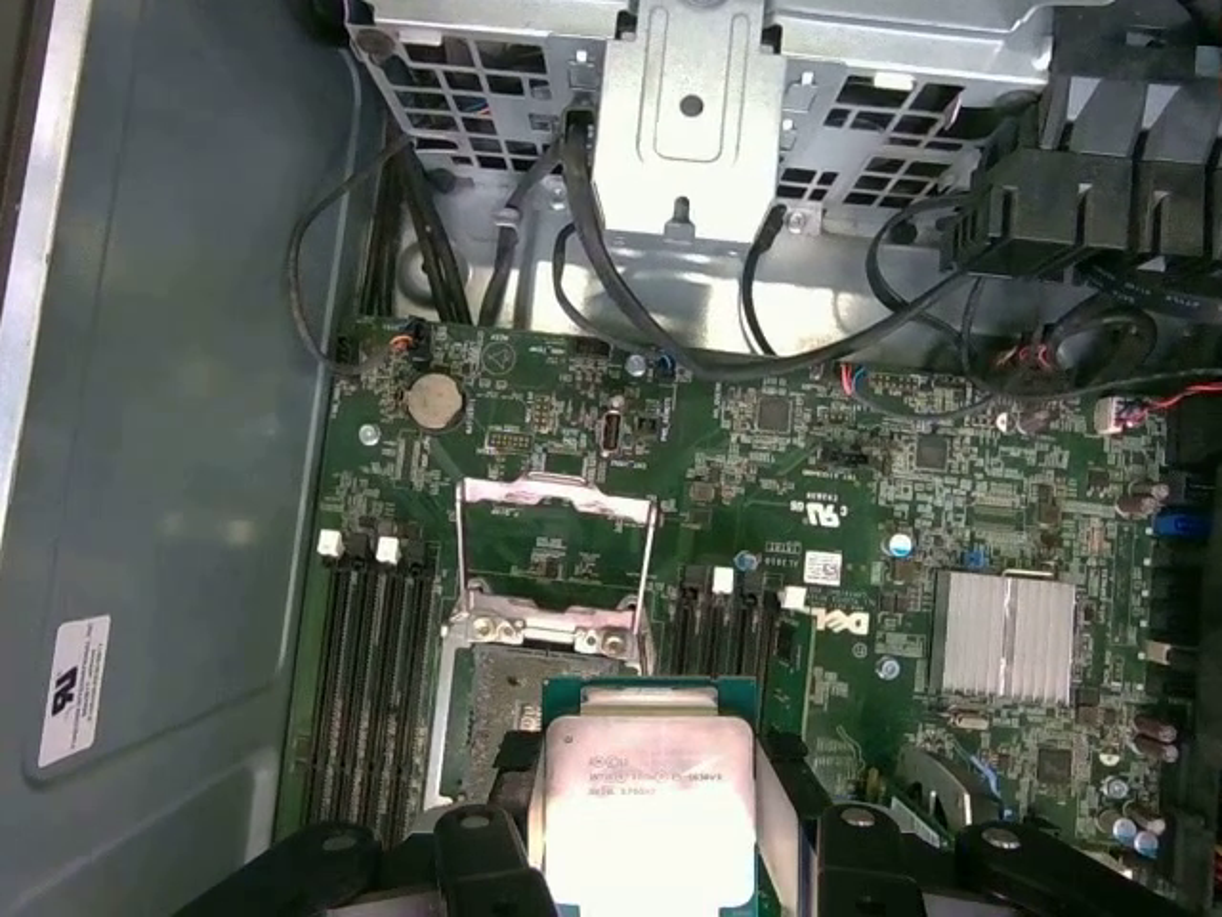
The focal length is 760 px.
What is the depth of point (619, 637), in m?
0.263
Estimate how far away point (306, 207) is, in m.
0.250
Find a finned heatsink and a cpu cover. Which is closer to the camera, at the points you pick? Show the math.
Finned heatsink: pixel (1007, 640), depth ~ 25.9 cm
Cpu cover: pixel (556, 493), depth ~ 23.1 cm
Comparison: 23.1 < 25.9
Answer: cpu cover
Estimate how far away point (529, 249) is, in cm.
29.7
